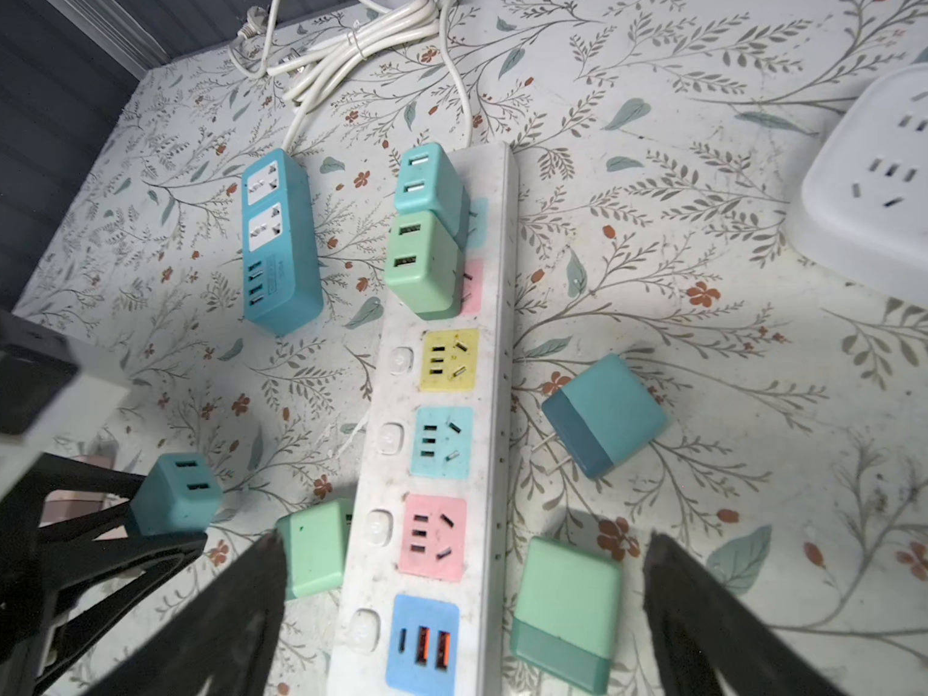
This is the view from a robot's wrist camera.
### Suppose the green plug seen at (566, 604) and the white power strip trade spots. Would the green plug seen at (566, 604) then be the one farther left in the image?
yes

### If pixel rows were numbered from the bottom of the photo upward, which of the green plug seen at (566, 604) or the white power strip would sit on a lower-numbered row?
the green plug

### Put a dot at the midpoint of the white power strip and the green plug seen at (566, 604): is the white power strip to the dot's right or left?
left

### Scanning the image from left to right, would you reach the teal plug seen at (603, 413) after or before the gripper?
after

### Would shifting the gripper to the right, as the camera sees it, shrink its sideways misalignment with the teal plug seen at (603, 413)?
yes

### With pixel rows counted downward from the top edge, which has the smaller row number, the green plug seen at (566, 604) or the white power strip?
the white power strip

